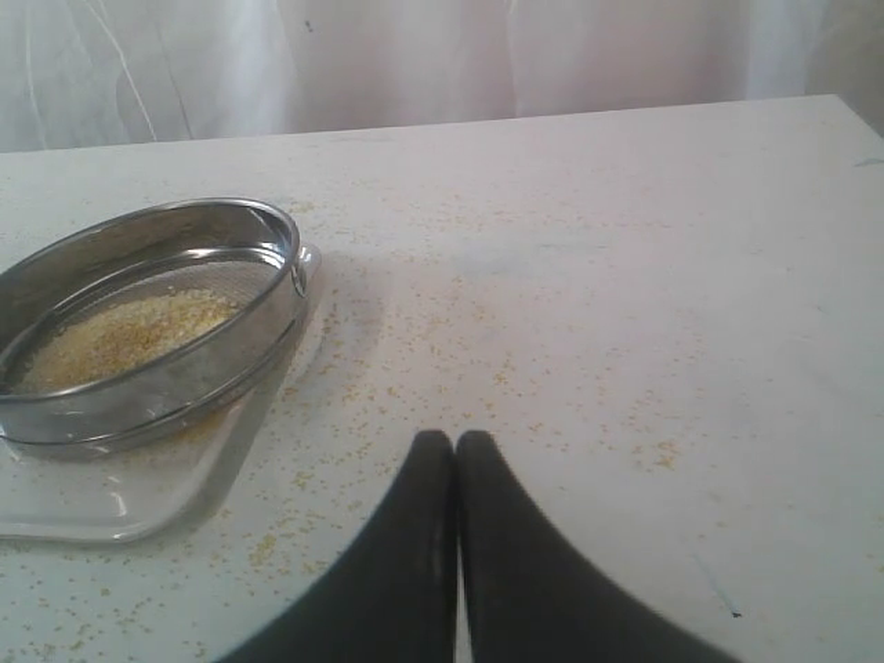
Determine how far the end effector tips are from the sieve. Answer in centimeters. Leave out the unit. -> 42.6
